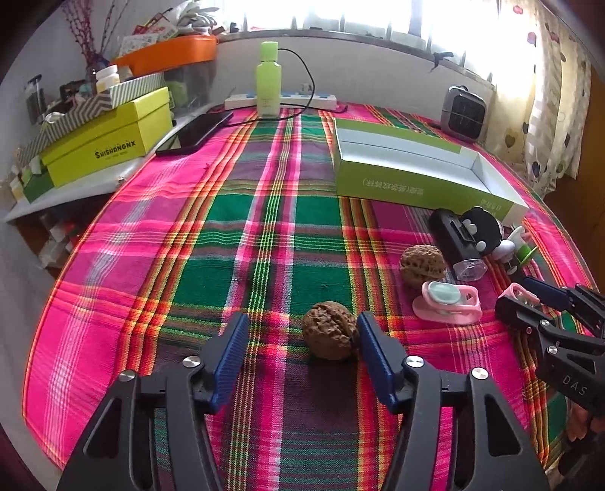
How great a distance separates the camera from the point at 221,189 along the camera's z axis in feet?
0.691

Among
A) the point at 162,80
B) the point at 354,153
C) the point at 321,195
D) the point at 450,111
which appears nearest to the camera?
the point at 321,195

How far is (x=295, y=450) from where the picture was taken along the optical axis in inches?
3.19

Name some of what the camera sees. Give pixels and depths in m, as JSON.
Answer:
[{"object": "open green-and-white box", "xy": [416, 177], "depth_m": 0.177}, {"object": "brown walnut", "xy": [330, 331], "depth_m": 0.109}]

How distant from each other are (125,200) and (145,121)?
0.174 metres

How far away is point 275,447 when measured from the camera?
8.2cm

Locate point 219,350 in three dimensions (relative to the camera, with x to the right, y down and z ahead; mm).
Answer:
(-32, 37, 82)

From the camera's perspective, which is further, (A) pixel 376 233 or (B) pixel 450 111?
(B) pixel 450 111

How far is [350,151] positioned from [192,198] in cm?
20.0

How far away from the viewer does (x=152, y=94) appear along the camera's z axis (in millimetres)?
262

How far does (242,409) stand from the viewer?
0.307 feet

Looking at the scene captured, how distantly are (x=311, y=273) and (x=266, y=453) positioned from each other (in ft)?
0.362

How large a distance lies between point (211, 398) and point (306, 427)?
0.179ft

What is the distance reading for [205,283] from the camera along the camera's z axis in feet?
0.466

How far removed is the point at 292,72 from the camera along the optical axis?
0.522 metres

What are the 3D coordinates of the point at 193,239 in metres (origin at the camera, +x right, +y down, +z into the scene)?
(-0.085, -0.013, 0.167)

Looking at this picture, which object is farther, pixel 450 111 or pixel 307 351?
pixel 450 111

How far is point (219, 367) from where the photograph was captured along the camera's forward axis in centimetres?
7.3
